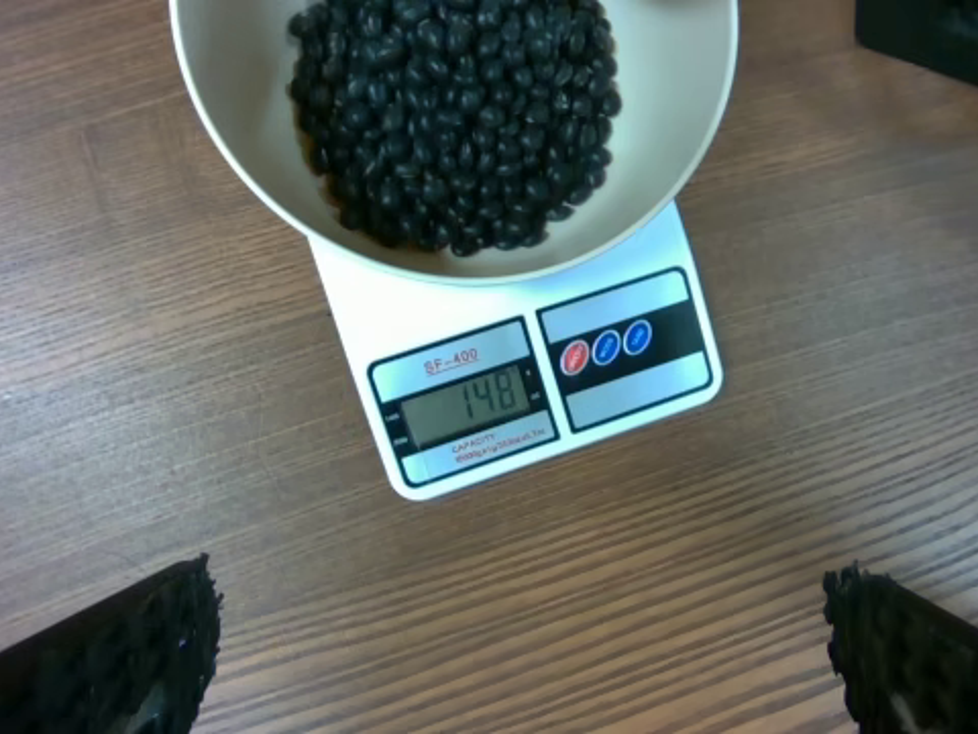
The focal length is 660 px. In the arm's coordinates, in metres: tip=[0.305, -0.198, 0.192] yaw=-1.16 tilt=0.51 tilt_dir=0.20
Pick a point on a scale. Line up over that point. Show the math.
Scale: pixel (496, 459)
Spot straight below the gripper: (486, 464)
Offset right in the image ≈ 0.004 m
Offset up in the image ≈ 0.002 m
Image right, in the arm's axes = (cos(yaw), sin(yaw)) = (cos(-1.16), sin(-1.16)) = (0.399, -0.917)
Image up, in the arm's axes = (-sin(yaw), cos(yaw)) = (0.917, 0.399)
Move = offset right · image right + offset up · image up = 0.004 · (0.399, -0.917) + 0.002 · (0.917, 0.399) = (0.003, -0.003) m
Target = tip + move = (0.305, -0.198) + (0.003, -0.003) = (0.308, -0.201) m
Length of the move = √(0.003² + (-0.003)²) = 0.004 m
Lined up to begin with (within 0.02 m)? 0.004 < 0.02, so yes
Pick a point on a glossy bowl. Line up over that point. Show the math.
Glossy bowl: pixel (689, 123)
Spot straight below the gripper: (486, 464)
Offset right in the image ≈ 0.062 m
Offset up in the image ≈ 0.119 m
Image right, in the arm's axes = (cos(yaw), sin(yaw)) = (cos(-1.16), sin(-1.16)) = (0.399, -0.917)
Image up, in the arm's axes = (-sin(yaw), cos(yaw)) = (0.917, 0.399)
Move = offset right · image right + offset up · image up = 0.062 · (0.399, -0.917) + 0.119 · (0.917, 0.399) = (0.134, -0.009) m
Target = tip + move = (0.305, -0.198) + (0.134, -0.009) = (0.439, -0.207) m
Length of the move = √(0.134² + (-0.009)²) = 0.134 m
Lined up to begin with (within 0.02 m)? 0.134 ≥ 0.02, so no
